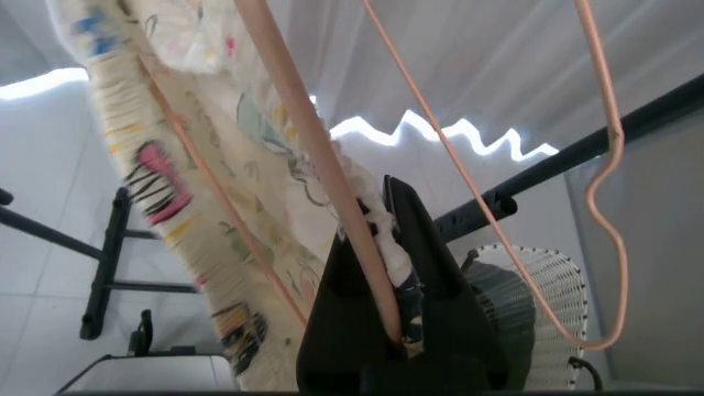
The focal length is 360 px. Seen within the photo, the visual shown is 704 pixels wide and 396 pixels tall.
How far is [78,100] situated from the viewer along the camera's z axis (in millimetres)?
1060

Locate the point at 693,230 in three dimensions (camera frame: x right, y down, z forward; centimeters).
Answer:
(100.6, 9.6, 101.9)

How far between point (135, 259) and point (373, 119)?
85.7cm

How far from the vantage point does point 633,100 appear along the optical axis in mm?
1062

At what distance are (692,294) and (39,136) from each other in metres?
1.916

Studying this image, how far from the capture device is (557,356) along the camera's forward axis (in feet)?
2.433

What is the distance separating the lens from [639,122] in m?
0.289

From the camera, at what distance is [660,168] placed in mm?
1119

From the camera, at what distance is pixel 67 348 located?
0.886m

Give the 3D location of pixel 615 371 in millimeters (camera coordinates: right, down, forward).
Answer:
(892, 578, 1167)

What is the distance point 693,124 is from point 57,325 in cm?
185.4

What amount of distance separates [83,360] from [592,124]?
1.653m

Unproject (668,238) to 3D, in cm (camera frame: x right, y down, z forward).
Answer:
(98.3, 12.4, 107.4)

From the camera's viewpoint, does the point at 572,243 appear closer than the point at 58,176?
No

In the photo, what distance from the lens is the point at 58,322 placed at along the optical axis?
897mm

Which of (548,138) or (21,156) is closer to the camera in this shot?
(21,156)

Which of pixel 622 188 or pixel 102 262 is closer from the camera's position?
pixel 102 262

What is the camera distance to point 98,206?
99.5cm

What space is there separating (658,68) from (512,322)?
79.7 cm

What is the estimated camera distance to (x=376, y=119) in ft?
4.150

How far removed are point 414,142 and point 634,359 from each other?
0.995 m
